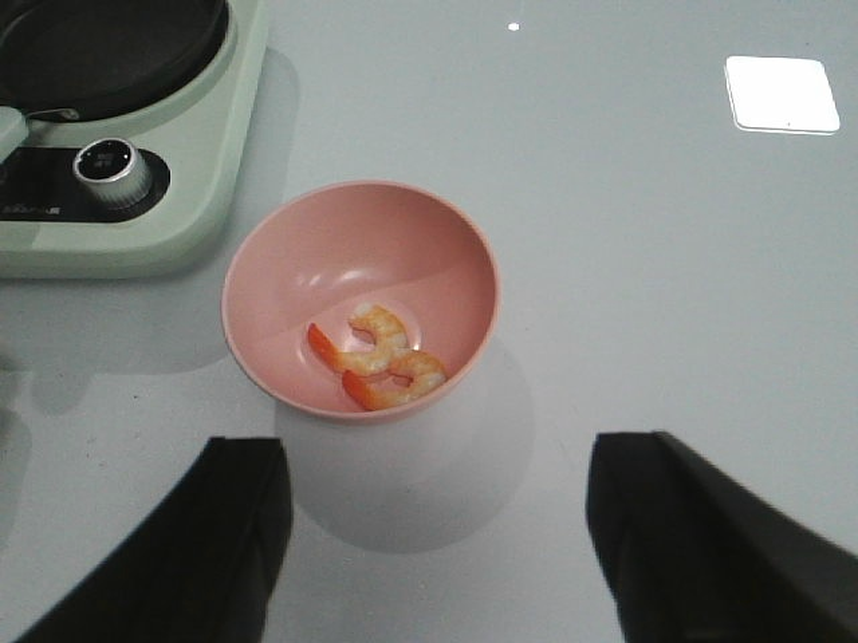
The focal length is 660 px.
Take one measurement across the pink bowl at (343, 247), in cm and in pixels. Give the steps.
Actual size: about 13.0 cm
Edges: (239, 249), (481, 349)
Size in the image = sqrt((481 - 239)^2 + (349 - 249)^2) = 262 px
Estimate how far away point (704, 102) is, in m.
0.459
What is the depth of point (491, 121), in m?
0.455
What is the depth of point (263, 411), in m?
0.355
